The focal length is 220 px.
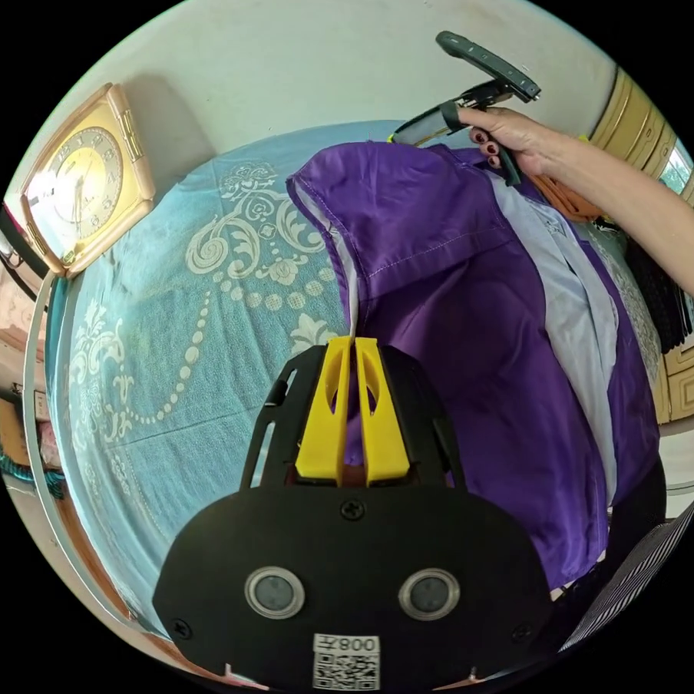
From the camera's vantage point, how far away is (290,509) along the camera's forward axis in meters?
0.047

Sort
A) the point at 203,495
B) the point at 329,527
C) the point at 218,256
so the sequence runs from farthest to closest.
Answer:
the point at 218,256
the point at 203,495
the point at 329,527

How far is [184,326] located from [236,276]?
0.305ft

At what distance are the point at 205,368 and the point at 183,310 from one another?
9.4 cm

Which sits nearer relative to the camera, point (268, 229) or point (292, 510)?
point (292, 510)

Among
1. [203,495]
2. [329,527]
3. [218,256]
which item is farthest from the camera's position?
[218,256]

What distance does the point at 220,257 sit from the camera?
255mm

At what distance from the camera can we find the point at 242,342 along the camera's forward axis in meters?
0.223

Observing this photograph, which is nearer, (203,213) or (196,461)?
(196,461)

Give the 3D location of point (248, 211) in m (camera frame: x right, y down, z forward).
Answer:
(-0.155, -0.211, 0.279)

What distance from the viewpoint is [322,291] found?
0.237 m

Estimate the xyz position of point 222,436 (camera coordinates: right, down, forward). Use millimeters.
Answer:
(-131, 93, 194)

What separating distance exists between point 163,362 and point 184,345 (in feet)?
0.130

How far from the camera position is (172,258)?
25.8 cm

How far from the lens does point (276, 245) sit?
0.258 metres

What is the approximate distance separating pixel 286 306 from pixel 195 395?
14.6cm

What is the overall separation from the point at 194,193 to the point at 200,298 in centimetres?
27.4

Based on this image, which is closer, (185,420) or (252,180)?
(185,420)

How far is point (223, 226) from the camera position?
0.891ft

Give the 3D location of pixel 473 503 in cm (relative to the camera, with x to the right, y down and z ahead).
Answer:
(3.5, 4.4, 4.5)

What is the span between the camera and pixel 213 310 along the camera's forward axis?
0.766 feet

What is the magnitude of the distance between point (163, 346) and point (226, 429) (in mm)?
143

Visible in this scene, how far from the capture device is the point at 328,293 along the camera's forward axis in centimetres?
23.6
